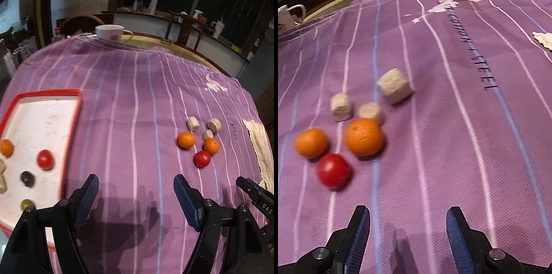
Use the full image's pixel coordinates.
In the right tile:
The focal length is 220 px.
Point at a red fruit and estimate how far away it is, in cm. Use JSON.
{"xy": [333, 170], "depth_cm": 18.4}
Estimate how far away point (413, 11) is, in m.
0.35
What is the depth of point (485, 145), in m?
0.18
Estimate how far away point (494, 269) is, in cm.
6.8
